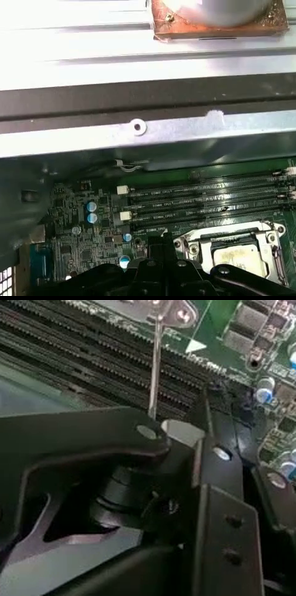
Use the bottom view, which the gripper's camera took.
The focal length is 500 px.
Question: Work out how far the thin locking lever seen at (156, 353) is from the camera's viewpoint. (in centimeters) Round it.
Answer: The camera is 19 cm from the thin locking lever seen at (156, 353).

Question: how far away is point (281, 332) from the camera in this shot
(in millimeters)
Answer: Close to 181 mm.

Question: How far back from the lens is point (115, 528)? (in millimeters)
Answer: That's 111 mm.

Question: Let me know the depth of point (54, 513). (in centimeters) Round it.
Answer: Depth: 10 cm.

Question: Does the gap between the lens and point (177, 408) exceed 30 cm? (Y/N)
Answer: N

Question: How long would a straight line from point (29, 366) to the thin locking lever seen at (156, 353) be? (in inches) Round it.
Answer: About 2 in apart.

